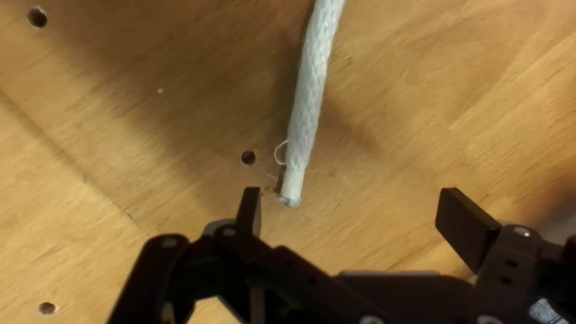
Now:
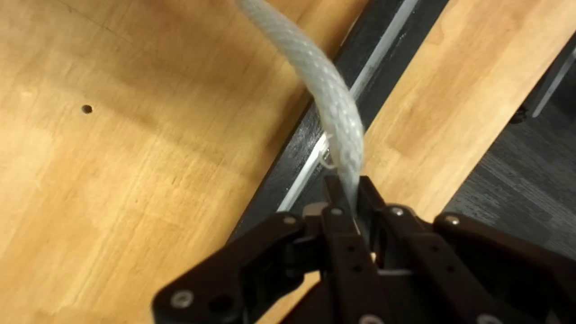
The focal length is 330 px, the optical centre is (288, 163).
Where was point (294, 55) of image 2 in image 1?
moved
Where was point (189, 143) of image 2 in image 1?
out of view
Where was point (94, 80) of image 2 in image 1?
[70, 272]
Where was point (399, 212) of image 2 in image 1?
on the gripper
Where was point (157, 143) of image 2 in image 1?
out of view
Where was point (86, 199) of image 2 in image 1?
out of view
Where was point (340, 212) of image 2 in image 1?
on the gripper
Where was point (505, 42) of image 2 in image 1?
out of view
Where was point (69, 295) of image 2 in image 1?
out of view
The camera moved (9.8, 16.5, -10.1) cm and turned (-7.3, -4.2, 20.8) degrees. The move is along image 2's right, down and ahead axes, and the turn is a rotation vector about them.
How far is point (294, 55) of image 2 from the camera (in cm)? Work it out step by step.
Same point in image 1: it moved, so can't triangulate
Depth ~ 14.9 cm
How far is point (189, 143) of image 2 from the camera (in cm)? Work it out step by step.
Same point in image 1: out of view, so can't triangulate
Depth ~ 36.5 cm
